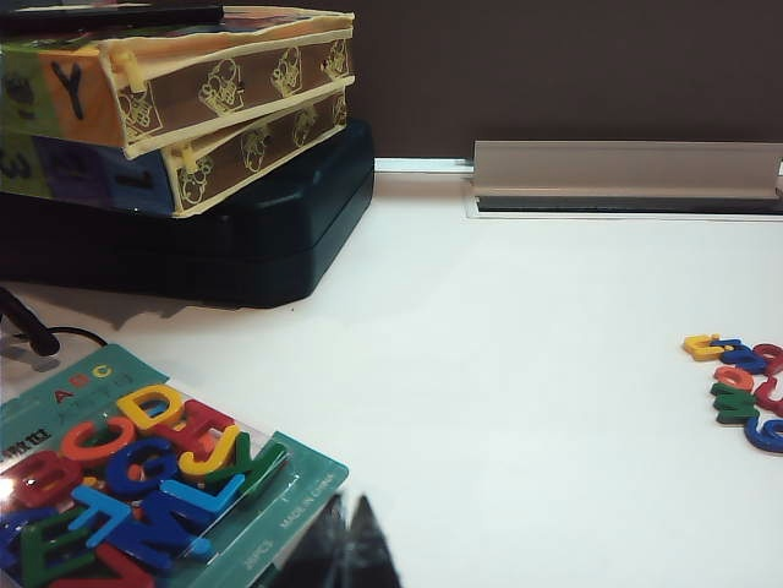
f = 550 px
Q: Please estimate how far the letter magnets at pixel (x=746, y=385) lies ahead of the gripper tips along its pointing axis. [millimeters] Use a full sentence.
A: Along where the gripper points, the separation between its tips and the letter magnets at pixel (x=746, y=385) is 217 millimeters.
Q: Quick one: is the letter magnets at pixel (x=746, y=385) leftward of the tool tip? Reply YES or NO.
A: NO
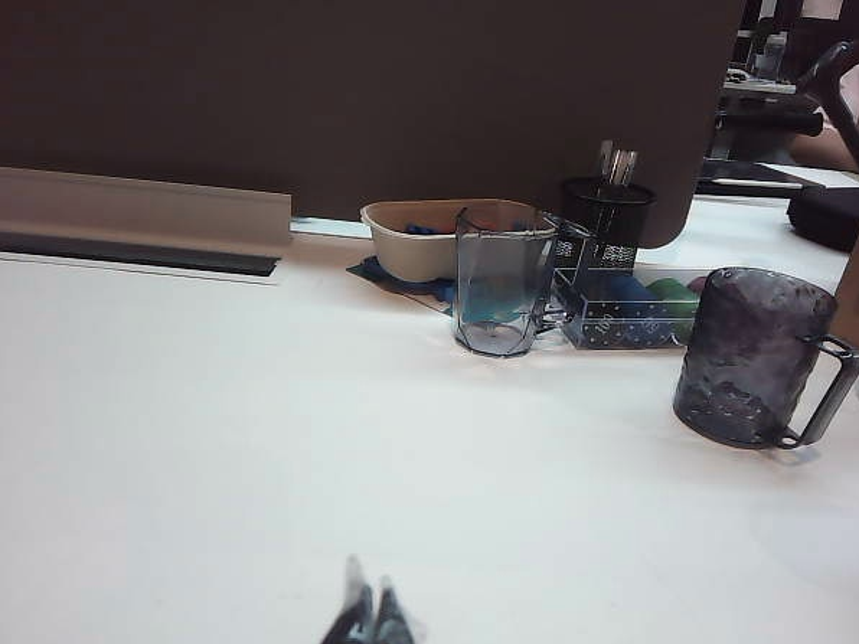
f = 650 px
Q: Please estimate how far the dark mug at pixel (x=753, y=362) lies ahead of the gripper tips along its pointing axis. [millimeters] Use a full sentence.
A: Along where the gripper points, the separation between its tips and the dark mug at pixel (x=753, y=362) is 278 millimeters.
Q: Quick one: is the dark mug at pixel (x=753, y=362) leftward of the tool tip? Reply YES or NO.
A: NO
